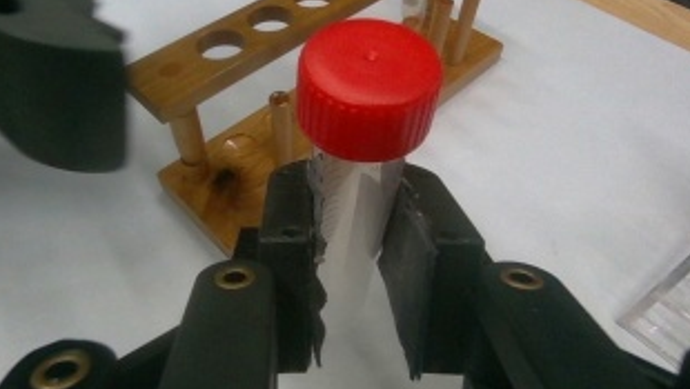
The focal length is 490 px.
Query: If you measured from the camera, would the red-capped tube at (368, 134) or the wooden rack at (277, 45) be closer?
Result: The closer one is the red-capped tube.
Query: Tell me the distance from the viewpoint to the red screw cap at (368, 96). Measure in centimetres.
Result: Depth: 5.4cm.
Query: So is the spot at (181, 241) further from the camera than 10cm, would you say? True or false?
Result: true
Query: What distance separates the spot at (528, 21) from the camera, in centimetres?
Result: It's 38.7cm away.
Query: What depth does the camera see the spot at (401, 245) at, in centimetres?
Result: Roughly 8.8cm.
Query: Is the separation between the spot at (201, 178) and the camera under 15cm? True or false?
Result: false
